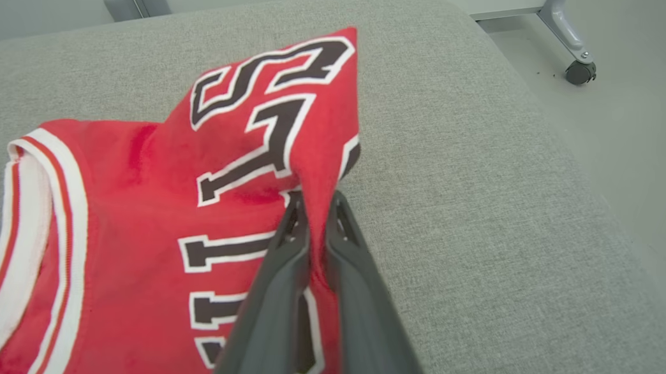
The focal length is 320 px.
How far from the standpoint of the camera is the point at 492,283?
0.609 feet

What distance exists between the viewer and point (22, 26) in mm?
483

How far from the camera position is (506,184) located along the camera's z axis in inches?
8.62

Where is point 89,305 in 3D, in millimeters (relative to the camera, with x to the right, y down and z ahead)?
(-97, 48, 117)

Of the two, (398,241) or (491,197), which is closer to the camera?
(398,241)

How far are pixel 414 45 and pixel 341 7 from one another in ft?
0.28

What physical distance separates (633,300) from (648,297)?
0.040 feet

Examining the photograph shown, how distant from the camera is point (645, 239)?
573 millimetres

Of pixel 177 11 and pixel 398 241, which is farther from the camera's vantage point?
pixel 177 11

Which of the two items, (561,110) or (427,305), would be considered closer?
(427,305)

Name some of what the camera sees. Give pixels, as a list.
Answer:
- red garment (152, 201)

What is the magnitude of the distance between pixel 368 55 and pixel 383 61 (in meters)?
0.01

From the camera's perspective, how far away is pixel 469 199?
21.0 centimetres

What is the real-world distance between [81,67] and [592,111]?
3.015 ft

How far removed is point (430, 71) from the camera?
10.40 inches

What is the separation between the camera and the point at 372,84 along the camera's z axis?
0.814ft

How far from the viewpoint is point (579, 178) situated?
0.23 meters

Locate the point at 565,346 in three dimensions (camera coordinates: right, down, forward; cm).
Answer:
(12.4, 8.5, 17.4)
